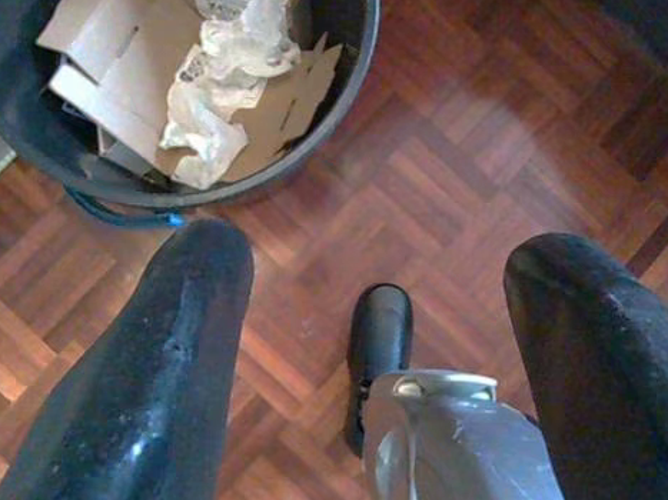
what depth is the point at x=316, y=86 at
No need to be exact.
roughly 52cm

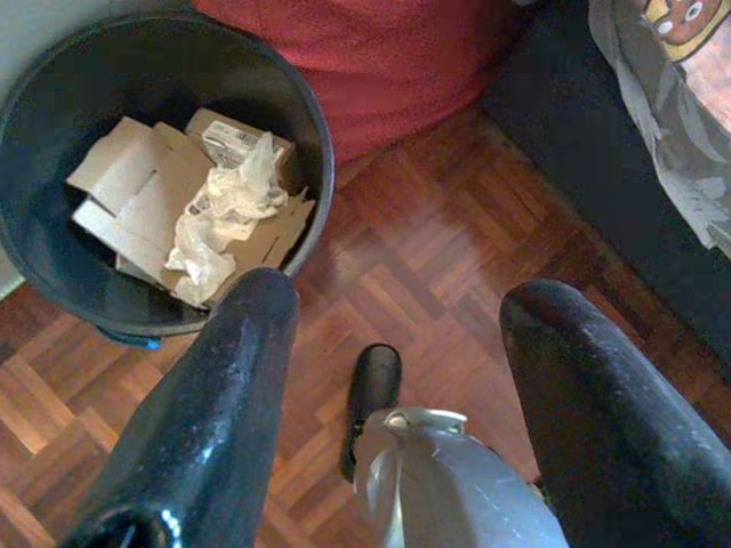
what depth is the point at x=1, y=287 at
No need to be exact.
roughly 65cm

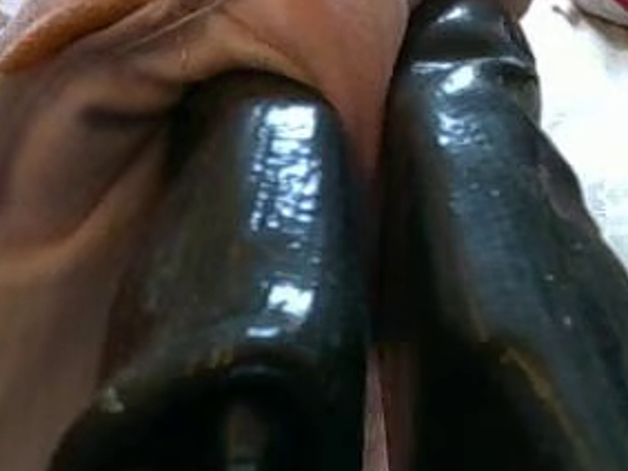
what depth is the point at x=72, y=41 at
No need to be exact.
roughly 8cm

